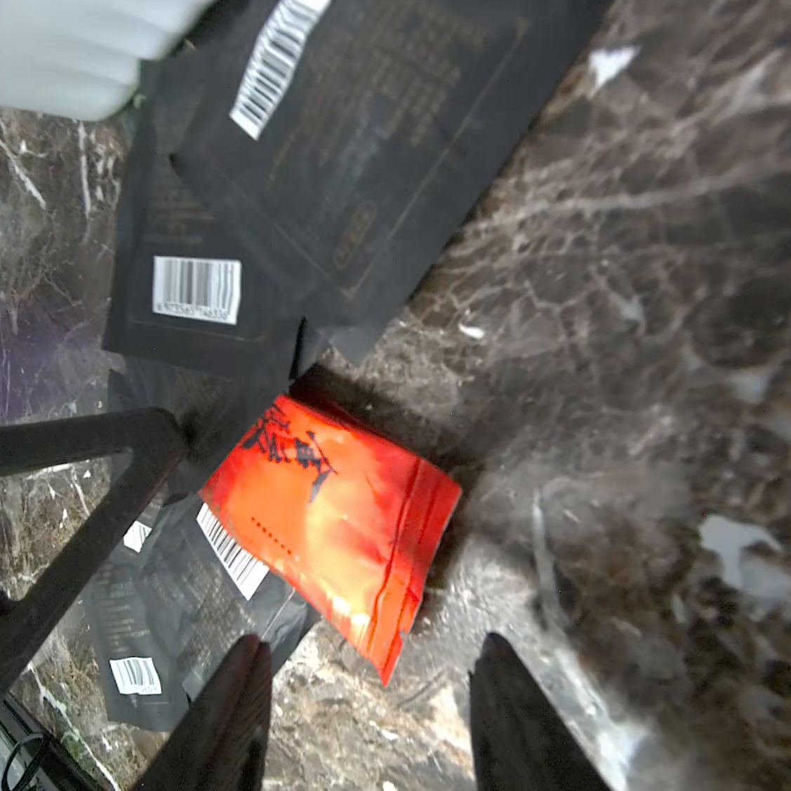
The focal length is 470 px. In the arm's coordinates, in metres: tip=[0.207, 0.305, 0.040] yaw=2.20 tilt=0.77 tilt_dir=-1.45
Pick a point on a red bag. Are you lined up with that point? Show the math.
Red bag: pixel (337, 524)
Going straight down, the gripper lands at: (420, 606)
Error right in the image ~ -0.020 m
Error up in the image ~ 0.015 m
Image right, in the arm's axes = (cos(yaw), sin(yaw)) = (cos(2.20), sin(2.20)) = (-0.589, 0.808)
Image up, in the arm's axes = (-sin(yaw), cos(yaw)) = (-0.808, -0.589)
Move = error right * image right + error up * image up = -0.020 * (-0.589, 0.808) + 0.015 * (-0.808, -0.589) = (0.000, -0.025) m
Goal = tip + move = (0.207, 0.305) + (0.000, -0.025) = (0.207, 0.280) m
Distance to move = sqrt(0.000**2 + (-0.025)**2) = 0.025 m
Lined up (within 0.02 m)? 0.025 >= 0.02, so no
